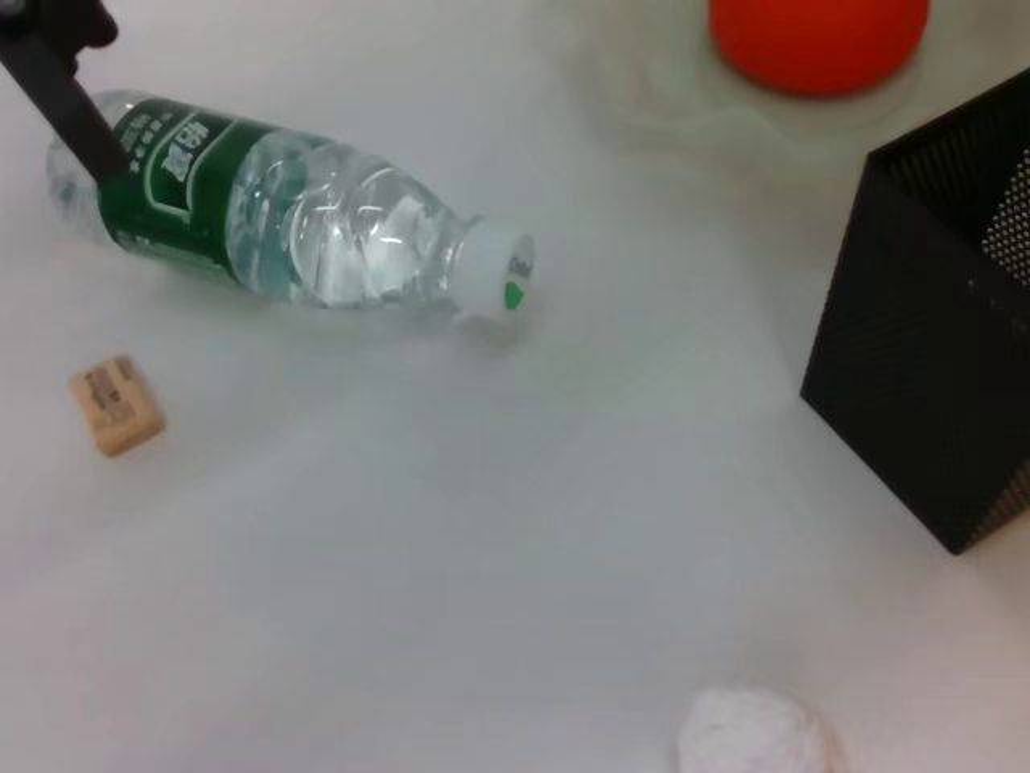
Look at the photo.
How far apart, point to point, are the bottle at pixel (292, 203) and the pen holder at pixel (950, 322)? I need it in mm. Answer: About 208 mm
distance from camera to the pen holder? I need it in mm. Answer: About 239 mm
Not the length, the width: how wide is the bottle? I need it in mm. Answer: About 58 mm
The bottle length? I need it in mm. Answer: About 183 mm
